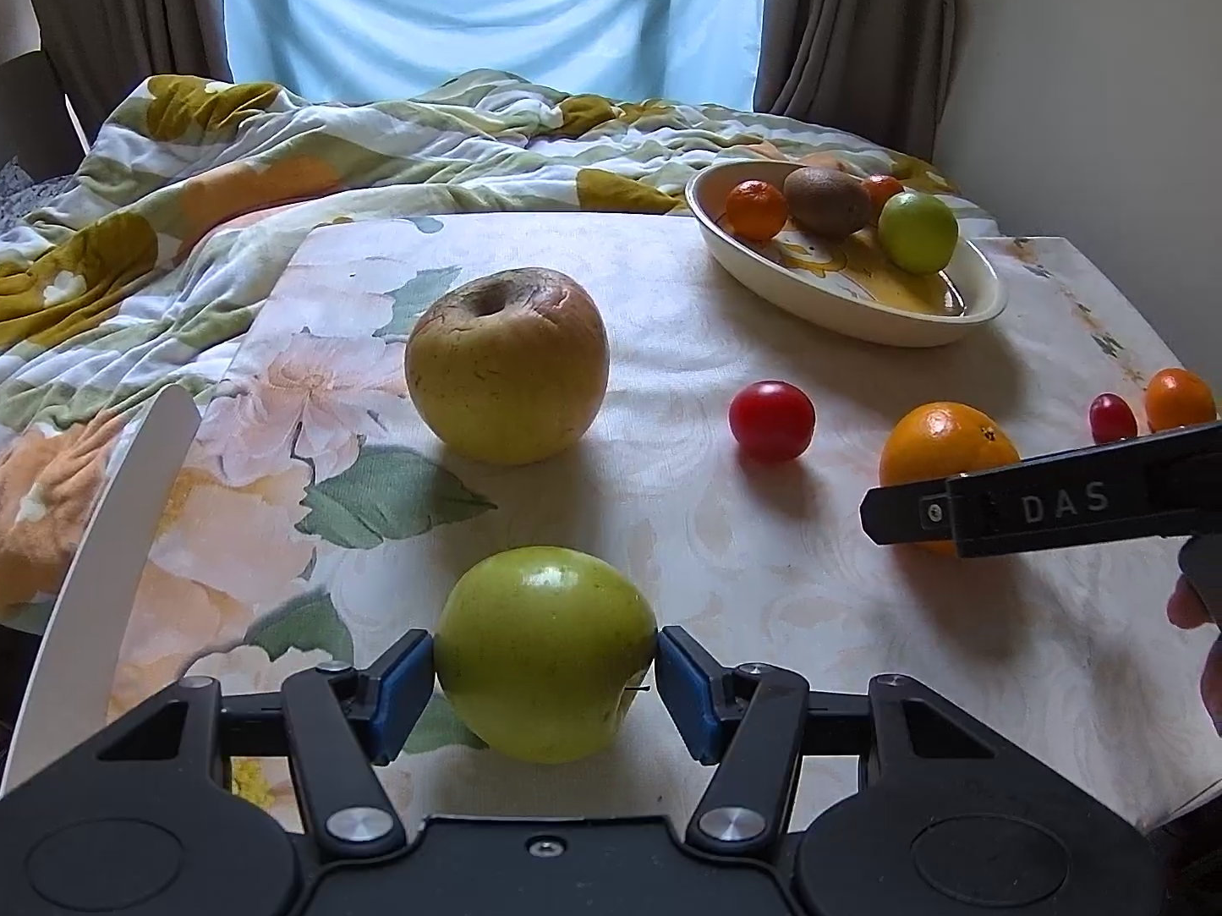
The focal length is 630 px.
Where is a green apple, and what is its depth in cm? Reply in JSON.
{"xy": [543, 643], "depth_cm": 12.4}
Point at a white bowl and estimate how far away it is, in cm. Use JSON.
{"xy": [787, 288], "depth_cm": 26.4}
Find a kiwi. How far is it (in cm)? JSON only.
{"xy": [830, 204], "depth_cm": 32.3}
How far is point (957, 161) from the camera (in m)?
1.039
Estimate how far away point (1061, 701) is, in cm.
15.8
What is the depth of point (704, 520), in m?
0.212
